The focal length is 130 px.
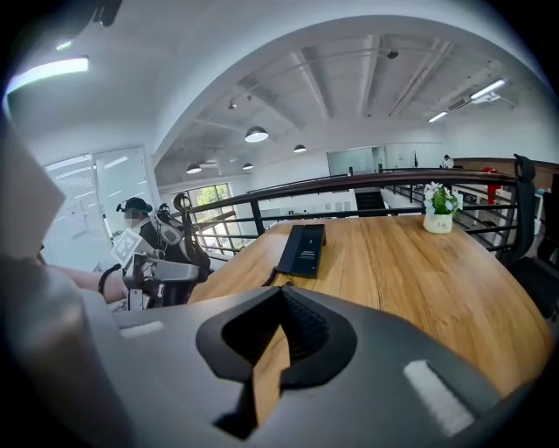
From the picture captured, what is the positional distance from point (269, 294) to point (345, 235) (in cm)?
53.5

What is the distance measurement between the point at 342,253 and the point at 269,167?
635.5 cm

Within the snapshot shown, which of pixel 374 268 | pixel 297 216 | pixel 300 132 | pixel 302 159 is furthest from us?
pixel 302 159

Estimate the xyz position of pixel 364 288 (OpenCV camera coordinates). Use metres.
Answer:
(0.203, 0.163, 0.273)

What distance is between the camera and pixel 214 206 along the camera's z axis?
4.485 ft

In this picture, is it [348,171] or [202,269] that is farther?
[348,171]

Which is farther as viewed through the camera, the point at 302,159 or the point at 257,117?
the point at 302,159

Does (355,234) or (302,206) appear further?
(302,206)

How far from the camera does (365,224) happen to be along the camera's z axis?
23.84 inches

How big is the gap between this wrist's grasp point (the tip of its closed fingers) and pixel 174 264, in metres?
0.195

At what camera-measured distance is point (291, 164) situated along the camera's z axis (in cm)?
568.1

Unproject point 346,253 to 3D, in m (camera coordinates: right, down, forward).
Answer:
(0.224, 0.109, 0.426)

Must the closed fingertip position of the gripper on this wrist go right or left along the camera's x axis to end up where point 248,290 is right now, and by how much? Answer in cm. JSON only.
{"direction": "left", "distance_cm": 9.0}

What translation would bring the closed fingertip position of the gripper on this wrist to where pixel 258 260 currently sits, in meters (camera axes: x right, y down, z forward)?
(-0.086, 0.097, 0.394)

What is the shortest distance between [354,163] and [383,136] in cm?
165.8

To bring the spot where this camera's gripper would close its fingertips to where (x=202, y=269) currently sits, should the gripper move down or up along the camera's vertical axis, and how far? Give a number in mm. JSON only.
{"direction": "down", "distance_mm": 31}

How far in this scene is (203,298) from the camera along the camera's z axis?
1.087 ft

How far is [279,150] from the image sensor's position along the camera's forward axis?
5555 millimetres

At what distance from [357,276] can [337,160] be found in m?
6.067

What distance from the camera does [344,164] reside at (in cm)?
513.3

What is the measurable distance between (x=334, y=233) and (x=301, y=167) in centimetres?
554.0

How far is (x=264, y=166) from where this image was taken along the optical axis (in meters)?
6.241

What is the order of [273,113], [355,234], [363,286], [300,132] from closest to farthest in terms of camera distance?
[363,286] → [355,234] → [273,113] → [300,132]

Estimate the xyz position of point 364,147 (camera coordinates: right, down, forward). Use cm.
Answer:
(341.2, -307.2, 450.2)

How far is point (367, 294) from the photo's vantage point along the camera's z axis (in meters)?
0.254

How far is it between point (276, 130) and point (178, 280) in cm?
581.3

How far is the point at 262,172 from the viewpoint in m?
6.282
